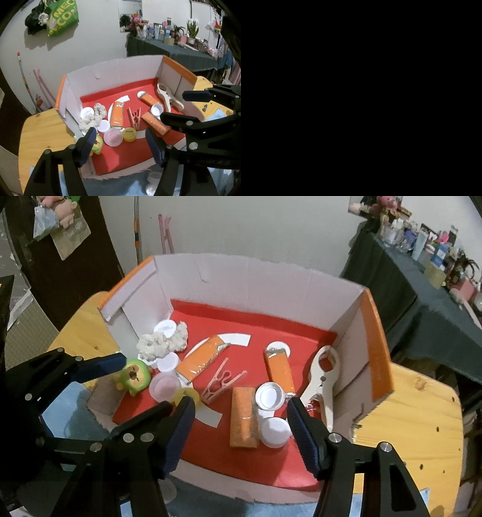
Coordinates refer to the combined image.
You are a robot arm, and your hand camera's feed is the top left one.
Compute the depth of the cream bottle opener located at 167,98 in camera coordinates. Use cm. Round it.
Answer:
22 cm.
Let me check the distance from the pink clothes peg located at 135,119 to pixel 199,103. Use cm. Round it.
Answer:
24 cm.
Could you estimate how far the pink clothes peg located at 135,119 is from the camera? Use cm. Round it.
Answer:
20 cm.
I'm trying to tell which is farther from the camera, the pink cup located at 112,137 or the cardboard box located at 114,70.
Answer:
The cardboard box.
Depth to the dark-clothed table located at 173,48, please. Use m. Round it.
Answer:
0.53 m.
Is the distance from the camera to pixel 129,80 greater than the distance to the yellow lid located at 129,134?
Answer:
Yep.
